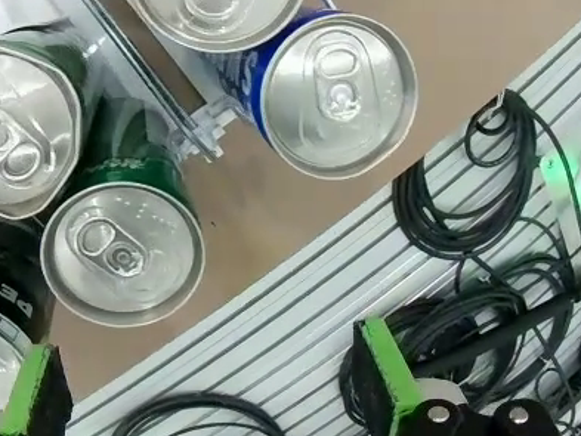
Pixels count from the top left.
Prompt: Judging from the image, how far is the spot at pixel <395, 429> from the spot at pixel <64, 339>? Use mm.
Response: about 274 mm

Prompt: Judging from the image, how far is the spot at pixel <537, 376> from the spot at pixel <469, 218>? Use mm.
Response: about 326 mm

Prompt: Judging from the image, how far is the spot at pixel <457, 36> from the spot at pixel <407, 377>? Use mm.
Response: about 257 mm

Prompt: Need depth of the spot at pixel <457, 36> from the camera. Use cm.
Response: about 31.3 cm

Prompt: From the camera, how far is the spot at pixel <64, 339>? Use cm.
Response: about 32.0 cm

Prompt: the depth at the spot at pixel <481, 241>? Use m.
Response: about 0.555 m

